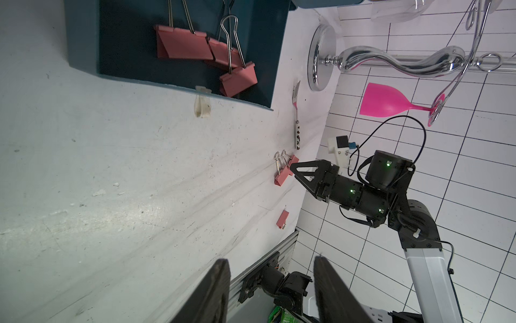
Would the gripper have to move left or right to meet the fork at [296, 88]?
right
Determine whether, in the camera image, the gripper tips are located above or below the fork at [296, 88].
below
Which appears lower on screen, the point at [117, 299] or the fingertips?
the point at [117, 299]
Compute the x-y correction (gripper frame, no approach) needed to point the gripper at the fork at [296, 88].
7 cm right, 4 cm up
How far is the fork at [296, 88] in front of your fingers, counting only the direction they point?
about 39 cm
